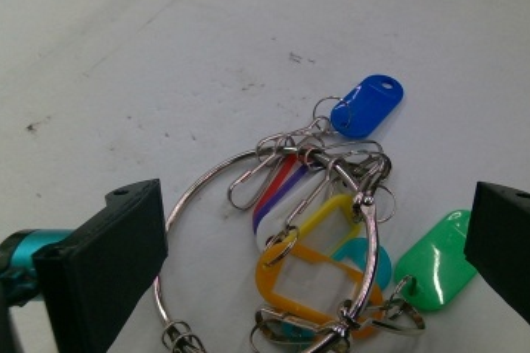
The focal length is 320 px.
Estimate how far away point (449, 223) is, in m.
0.128
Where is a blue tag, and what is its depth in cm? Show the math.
Position in the image: (358, 114)
Edges: (351, 90), (381, 120)
Size in the image = sqrt((381 - 351)**2 + (120 - 90)**2) = 42 px
Real size ~ 2.1 cm
Distance = focal length * real size / size in the image = 320 * 2.1 / 42 = 16.0 cm
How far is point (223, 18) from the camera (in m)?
0.202
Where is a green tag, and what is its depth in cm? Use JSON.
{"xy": [434, 262], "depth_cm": 11.9}
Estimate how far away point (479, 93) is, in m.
0.164
